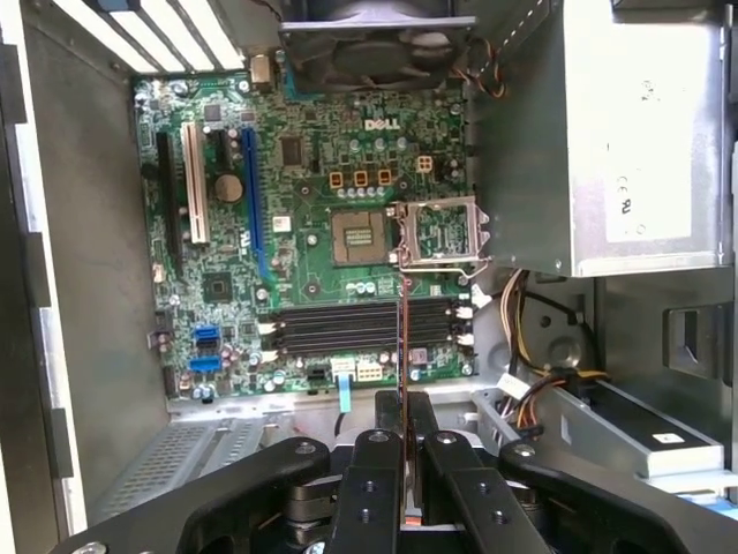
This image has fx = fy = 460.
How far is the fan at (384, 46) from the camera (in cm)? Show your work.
Physical size ~ 9.0 cm
Opposite edges: (284, 46), (465, 46)
Apparent size = 465 - 284 = 181 px
Depth = focal length * physical size / apparent size = 460 * 9.0 / 181 = 22.9 cm
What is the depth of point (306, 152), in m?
0.34
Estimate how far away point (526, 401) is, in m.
0.34
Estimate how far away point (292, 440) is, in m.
0.11
